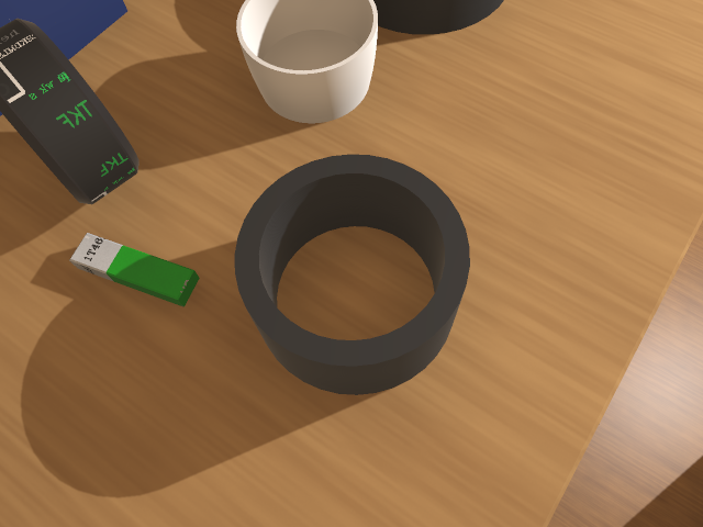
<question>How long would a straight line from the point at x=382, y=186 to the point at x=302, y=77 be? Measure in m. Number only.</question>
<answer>0.075</answer>
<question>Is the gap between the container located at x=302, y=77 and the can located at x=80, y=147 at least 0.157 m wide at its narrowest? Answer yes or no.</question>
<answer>No.</answer>
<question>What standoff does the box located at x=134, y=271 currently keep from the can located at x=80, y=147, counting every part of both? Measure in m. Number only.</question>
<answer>0.014</answer>
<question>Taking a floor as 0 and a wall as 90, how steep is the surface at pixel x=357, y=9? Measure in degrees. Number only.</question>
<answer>86</answer>
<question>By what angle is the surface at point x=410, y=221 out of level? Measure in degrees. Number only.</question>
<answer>90</answer>
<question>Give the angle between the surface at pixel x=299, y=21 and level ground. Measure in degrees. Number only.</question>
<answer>82</answer>
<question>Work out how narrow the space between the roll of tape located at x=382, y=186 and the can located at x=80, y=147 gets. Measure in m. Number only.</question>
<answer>0.070</answer>
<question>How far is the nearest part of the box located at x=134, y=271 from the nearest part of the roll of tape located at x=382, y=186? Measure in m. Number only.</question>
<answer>0.029</answer>
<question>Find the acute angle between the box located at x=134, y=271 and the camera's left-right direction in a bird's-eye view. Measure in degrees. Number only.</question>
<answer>21</answer>
